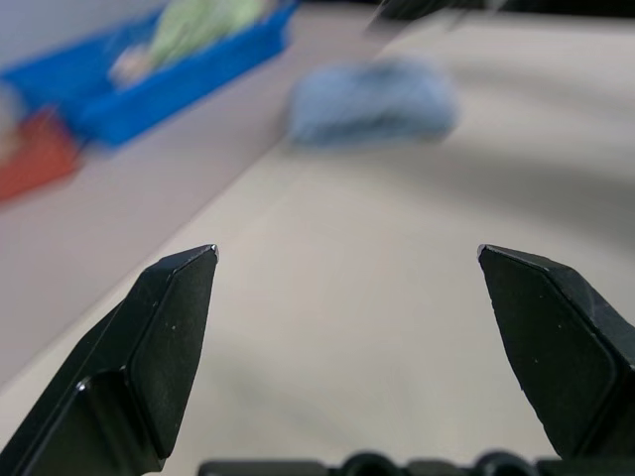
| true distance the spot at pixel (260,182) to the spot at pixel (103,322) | 12.3 in |
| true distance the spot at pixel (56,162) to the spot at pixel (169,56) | 9.4 in |
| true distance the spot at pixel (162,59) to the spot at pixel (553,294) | 23.9 in |
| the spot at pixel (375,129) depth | 15.4 in |
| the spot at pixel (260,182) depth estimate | 14.6 in |
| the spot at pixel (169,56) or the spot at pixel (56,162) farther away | The spot at pixel (169,56) |
